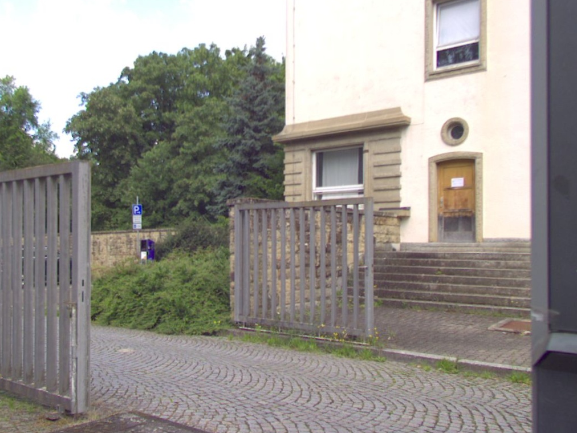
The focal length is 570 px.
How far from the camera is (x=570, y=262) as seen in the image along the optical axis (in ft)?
39.6

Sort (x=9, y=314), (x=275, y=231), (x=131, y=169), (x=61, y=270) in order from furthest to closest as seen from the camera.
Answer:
(x=131, y=169) > (x=275, y=231) > (x=9, y=314) > (x=61, y=270)

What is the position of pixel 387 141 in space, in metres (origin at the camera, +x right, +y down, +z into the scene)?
(2.68, -2.01, 16.46)

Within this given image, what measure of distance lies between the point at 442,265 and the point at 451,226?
2.54m

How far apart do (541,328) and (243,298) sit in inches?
193

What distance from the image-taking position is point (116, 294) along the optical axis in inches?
466

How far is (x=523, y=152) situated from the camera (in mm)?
14557

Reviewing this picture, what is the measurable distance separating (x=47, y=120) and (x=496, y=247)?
65.3 metres

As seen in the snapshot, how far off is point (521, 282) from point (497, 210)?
333 cm

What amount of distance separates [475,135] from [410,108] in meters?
1.87

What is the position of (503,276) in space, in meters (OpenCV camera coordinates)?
(4.31, 1.20, 12.35)

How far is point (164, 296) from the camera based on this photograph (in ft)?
35.8

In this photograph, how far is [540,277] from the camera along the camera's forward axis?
12.0 m

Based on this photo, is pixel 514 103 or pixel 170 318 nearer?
pixel 170 318

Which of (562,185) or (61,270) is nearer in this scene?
(61,270)

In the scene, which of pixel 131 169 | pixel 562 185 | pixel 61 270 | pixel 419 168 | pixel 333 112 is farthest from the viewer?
pixel 131 169

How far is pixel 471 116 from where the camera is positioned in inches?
600

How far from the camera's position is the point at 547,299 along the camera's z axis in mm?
11089

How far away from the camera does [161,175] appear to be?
4060 centimetres

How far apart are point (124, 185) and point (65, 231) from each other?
44166mm

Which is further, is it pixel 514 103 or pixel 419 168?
pixel 419 168

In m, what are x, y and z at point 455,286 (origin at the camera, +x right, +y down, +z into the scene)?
(3.36, 1.39, 12.25)

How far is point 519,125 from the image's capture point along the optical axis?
1463cm
